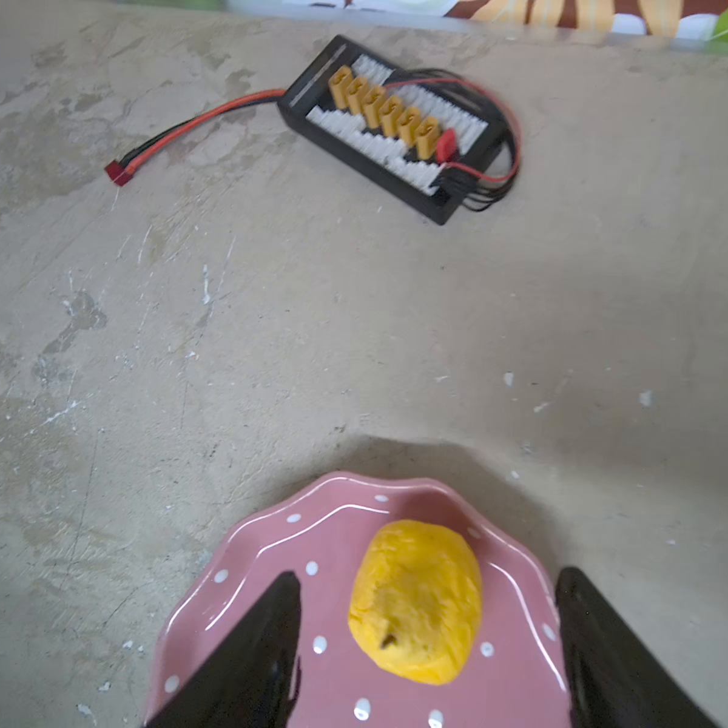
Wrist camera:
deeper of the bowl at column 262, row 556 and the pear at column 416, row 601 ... The bowl
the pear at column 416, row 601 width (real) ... 5 cm
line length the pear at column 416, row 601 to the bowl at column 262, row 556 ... 10 cm
